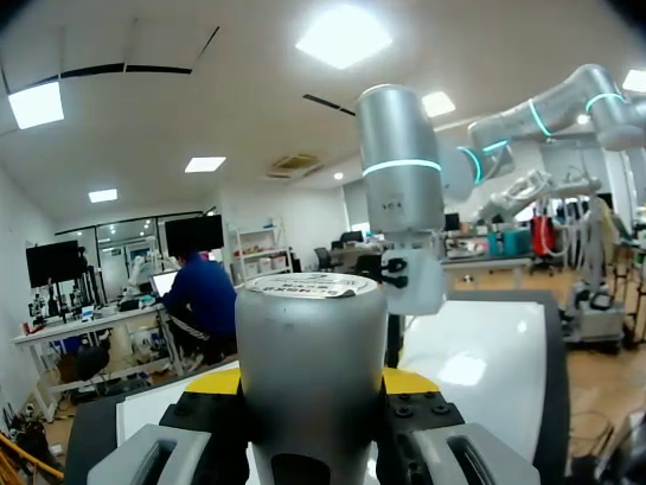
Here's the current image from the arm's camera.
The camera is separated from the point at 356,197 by 6.19 m.
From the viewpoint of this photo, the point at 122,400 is 0.31 m away.
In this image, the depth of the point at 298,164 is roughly 4.72 m.
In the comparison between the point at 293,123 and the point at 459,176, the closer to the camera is the point at 459,176.
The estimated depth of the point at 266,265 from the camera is 5.14 m.
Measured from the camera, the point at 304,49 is 1.61 m away.
